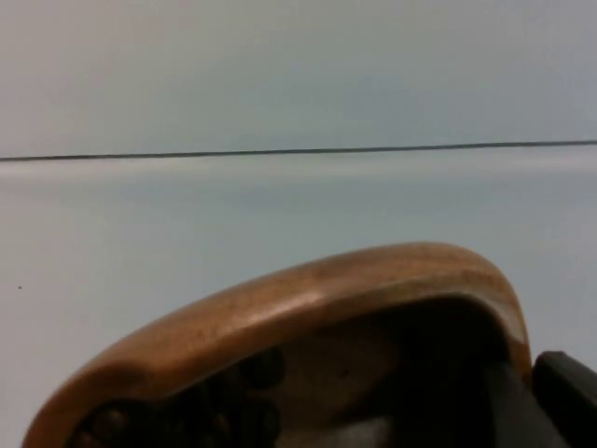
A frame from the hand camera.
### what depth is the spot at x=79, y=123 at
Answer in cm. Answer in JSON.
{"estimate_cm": 43.8}

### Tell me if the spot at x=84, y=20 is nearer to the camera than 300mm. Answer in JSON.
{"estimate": false}

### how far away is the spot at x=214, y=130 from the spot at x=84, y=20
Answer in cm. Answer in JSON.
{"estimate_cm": 12.0}

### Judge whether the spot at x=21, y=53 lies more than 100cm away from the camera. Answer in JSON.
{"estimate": false}

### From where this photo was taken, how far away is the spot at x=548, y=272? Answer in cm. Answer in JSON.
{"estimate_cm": 50.6}

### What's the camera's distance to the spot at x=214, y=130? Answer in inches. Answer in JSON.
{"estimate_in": 18.1}

